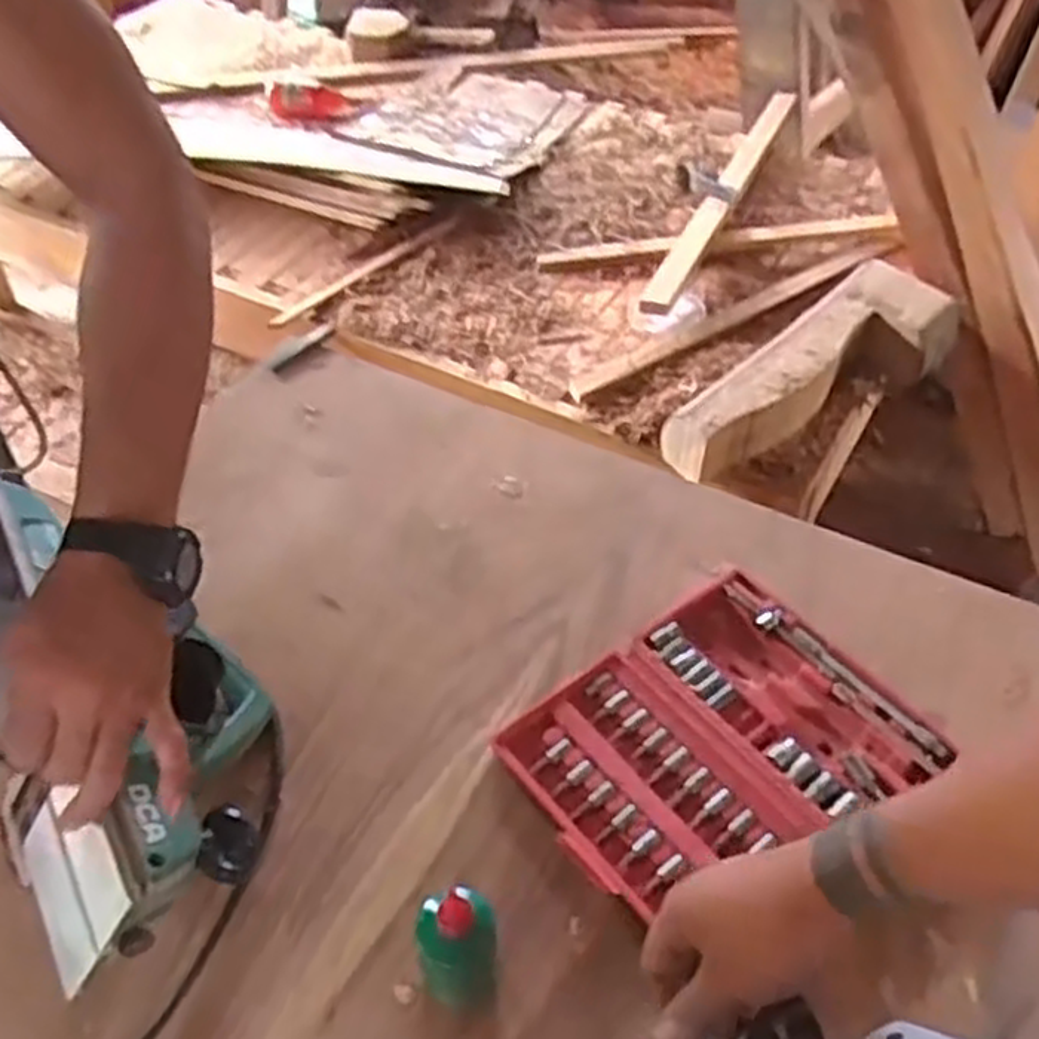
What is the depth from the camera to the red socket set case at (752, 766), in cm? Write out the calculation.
Edge pixels: (573, 855), (850, 658)
Real size across the line of sight ~ 24.7 cm
Size in pixels = sqrt((850 - 573)**2 + (855 - 658)**2) = 340 px
Focal length ~ 1060 px
Distance from the camera = focal length * real size / size in pixels = 1060 * 24.7 / 340 = 77.0 cm
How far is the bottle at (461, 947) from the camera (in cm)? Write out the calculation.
Edge pixels: (454, 885), (460, 1009)
Real size across the line of sight ~ 7.4 cm
Size in pixels = sqrt((460 - 454)**2 + (1009 - 885)**2) = 124 px
Distance from the camera = focal length * real size / size in pixels = 1060 * 7.4 / 124 = 63.3 cm
